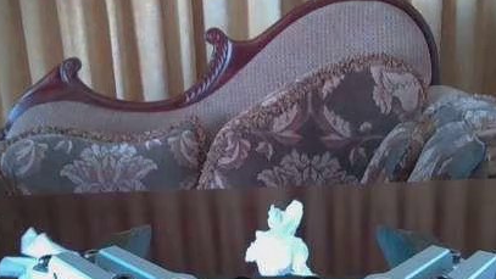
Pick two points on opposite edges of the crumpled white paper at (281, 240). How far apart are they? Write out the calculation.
Real size ≈ 4.7 cm
Edges: (249, 246), (300, 238)
Size in the image = √((300 - 249)² + (246 - 238)²) = 52 px
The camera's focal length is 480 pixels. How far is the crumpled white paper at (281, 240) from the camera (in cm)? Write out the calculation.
Distance = focal length · real size / size in the image = 480 · 4.7 / 52 = 43.4 cm
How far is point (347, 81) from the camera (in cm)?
150.4
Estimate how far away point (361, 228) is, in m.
0.510
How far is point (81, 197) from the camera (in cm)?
63.6
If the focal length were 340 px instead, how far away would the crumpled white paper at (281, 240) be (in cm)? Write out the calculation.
Distance = focal length · real size / size in the image = 340 · 4.7 / 52 = 30.7 cm
